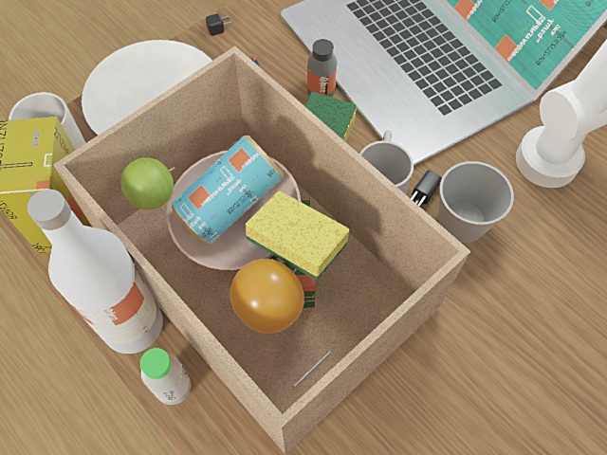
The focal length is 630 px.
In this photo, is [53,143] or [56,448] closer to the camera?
[53,143]

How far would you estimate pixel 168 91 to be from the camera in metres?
0.740

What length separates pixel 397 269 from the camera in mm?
795

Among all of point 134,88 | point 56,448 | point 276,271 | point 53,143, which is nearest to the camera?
point 276,271

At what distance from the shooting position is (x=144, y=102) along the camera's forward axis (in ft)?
3.086

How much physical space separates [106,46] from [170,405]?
5.810 feet

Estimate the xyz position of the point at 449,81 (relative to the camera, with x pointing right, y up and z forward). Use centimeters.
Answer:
(22.1, 22.1, 95.1)

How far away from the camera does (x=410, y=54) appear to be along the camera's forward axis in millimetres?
976

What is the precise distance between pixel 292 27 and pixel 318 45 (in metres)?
0.146

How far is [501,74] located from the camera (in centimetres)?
96.0

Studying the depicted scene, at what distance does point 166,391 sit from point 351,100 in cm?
49.9

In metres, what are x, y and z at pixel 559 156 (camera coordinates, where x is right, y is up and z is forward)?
(0.343, 0.095, 0.841)

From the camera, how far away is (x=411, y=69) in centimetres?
96.2

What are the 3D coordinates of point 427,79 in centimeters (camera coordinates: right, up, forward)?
(18.8, 22.6, 95.3)

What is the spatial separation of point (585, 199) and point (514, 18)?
293 mm

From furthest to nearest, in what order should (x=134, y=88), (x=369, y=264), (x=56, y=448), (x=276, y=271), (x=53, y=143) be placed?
(x=56, y=448)
(x=134, y=88)
(x=369, y=264)
(x=53, y=143)
(x=276, y=271)

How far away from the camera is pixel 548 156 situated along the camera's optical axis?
84.9 centimetres

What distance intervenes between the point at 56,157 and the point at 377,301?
0.426m

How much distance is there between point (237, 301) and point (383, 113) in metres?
0.408

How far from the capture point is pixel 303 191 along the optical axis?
34.32 inches

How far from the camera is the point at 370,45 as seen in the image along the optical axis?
0.985 m

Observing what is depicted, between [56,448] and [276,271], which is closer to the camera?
[276,271]
